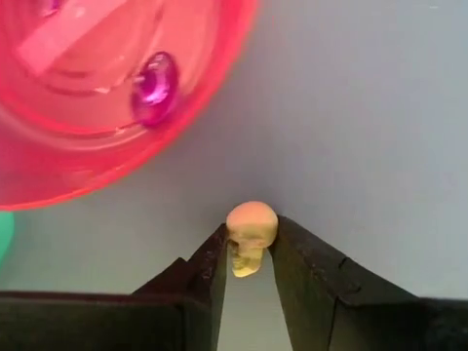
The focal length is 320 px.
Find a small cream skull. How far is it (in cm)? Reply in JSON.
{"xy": [251, 234], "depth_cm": 9.6}
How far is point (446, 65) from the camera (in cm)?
9.8
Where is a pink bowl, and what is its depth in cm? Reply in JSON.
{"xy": [219, 58], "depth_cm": 10.0}
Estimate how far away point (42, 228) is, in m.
0.111
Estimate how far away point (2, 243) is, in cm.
11.1
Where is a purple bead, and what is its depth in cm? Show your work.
Position in the image: (153, 79)
Edges: (151, 126), (158, 51)
Size in the image = sqrt((158 - 151)^2 + (126 - 51)^2) = 75 px
Real size ≈ 2.4 cm
Depth = focal length * real size / size in the image = 320 * 2.4 / 75 = 10.2 cm
